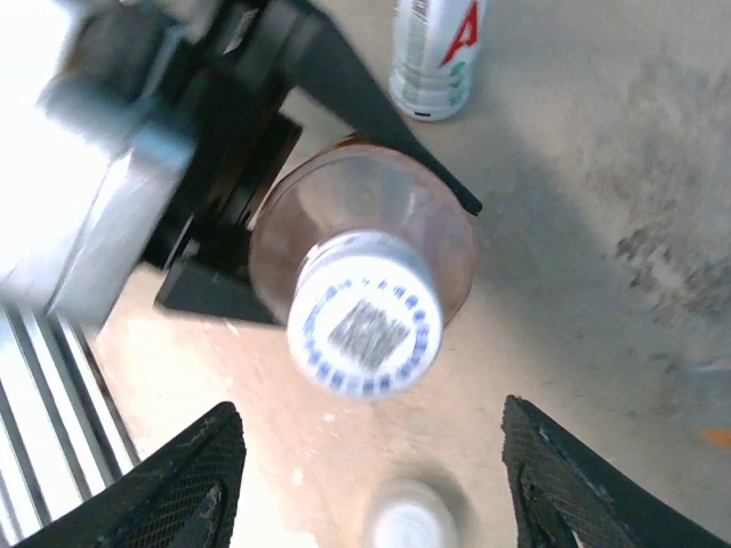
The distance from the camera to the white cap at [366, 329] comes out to 84 millimeters.
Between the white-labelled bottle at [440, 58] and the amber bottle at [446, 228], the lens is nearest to the amber bottle.
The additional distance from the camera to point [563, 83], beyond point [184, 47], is 256 millimeters.
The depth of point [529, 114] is 372 millimeters.
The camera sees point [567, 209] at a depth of 349 millimeters.
